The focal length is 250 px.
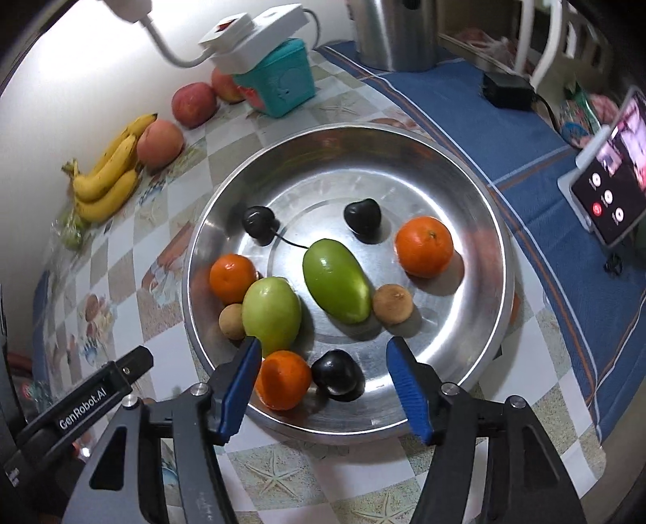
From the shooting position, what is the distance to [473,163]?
0.183m

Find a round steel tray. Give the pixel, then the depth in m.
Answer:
(477,226), 0.146 m

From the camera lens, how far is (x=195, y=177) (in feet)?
0.818

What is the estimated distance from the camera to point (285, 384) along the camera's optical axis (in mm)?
121

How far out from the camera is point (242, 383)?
8.0 cm

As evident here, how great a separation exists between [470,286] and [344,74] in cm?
31.1

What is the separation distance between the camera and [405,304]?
0.453 ft

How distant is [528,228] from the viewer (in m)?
0.153

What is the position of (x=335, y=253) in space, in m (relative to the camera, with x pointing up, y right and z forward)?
(0.005, 0.007, 0.146)

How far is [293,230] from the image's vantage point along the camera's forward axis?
0.196 metres

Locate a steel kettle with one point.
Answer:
(395, 32)

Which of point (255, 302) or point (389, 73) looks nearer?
point (255, 302)

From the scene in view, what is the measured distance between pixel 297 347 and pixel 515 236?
190 millimetres

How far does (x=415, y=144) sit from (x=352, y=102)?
0.406 feet

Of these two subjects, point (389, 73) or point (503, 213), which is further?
point (389, 73)

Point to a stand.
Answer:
(565, 189)

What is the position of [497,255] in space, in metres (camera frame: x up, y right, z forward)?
(0.006, 0.109, 0.127)

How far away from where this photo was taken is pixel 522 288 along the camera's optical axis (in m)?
0.139

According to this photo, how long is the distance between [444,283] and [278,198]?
0.149 m

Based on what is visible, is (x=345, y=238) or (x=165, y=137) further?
(x=165, y=137)
